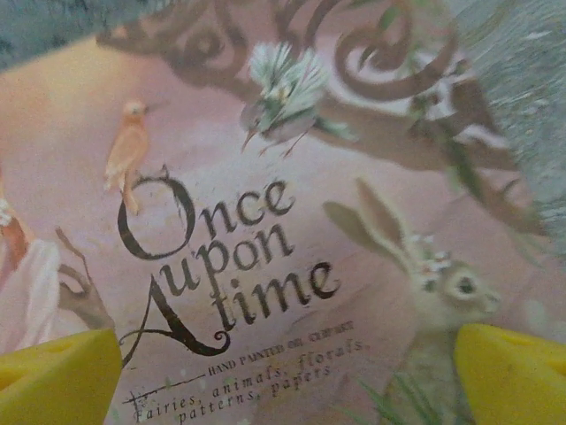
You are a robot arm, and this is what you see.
Which one is closer up, pixel <436, 40> or pixel <518, 390>? Answer: pixel <518, 390>
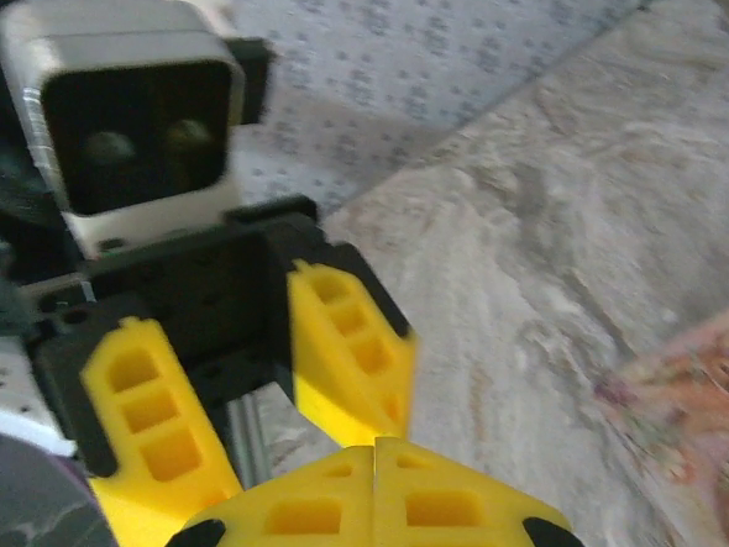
Which one is closer up, pixel <645, 279> or pixel <161, 490>? Answer: pixel <161, 490>
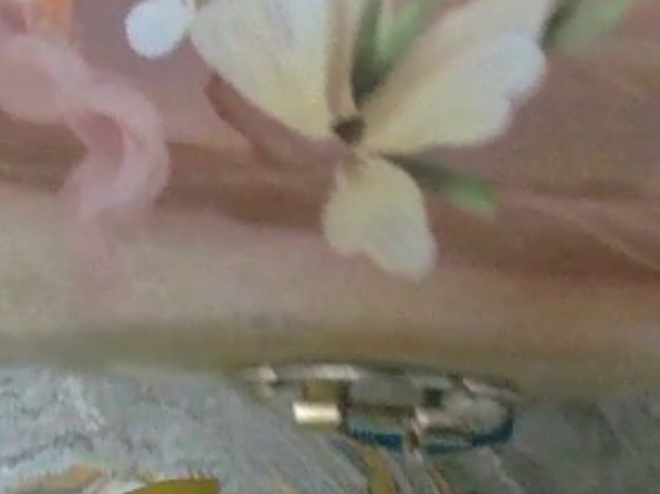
Which one is closer up, pixel <613, 67> or pixel <259, 428>? Answer: pixel <613, 67>
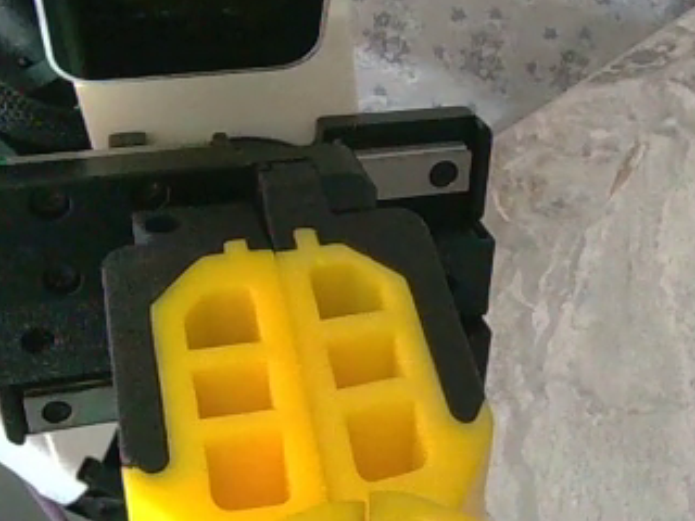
Which one is closer up, pixel <398, 7> or pixel <392, 242>? Answer: pixel <392, 242>
